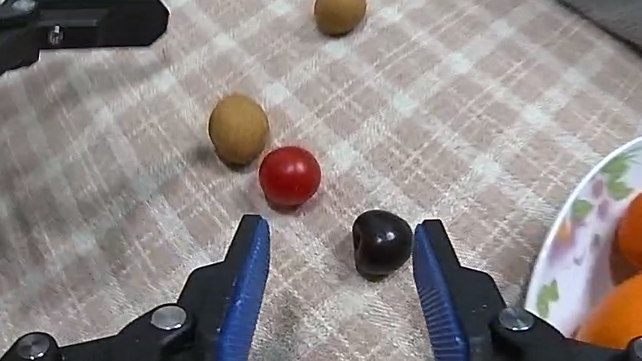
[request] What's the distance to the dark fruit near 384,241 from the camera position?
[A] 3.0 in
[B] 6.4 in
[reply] [B] 6.4 in
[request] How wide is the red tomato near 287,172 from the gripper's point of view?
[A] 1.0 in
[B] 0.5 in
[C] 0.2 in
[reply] [A] 1.0 in
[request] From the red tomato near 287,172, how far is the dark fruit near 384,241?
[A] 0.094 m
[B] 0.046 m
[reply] [B] 0.046 m
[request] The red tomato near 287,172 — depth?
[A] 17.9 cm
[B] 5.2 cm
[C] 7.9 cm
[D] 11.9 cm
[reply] [A] 17.9 cm
